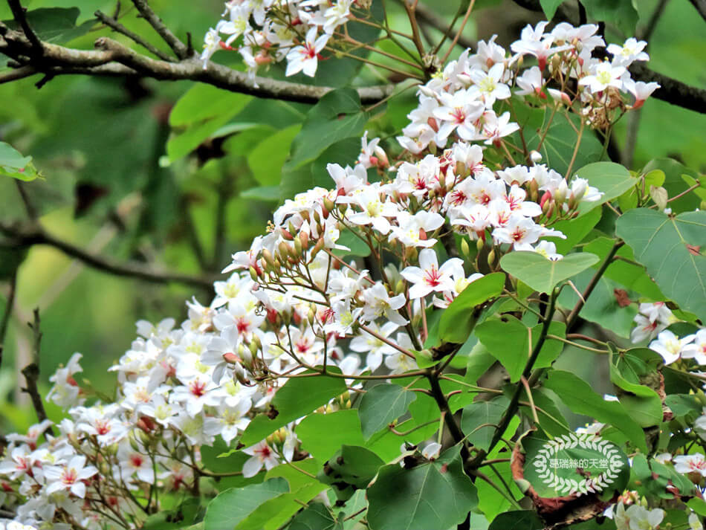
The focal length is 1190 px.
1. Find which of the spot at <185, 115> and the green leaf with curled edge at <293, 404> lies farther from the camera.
The spot at <185, 115>
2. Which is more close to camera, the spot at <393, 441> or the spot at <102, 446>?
The spot at <393, 441>
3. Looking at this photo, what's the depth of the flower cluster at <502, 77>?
888 mm
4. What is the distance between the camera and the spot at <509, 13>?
1324 mm
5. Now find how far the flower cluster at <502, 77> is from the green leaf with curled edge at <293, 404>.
294 mm
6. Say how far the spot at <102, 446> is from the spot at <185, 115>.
365 mm
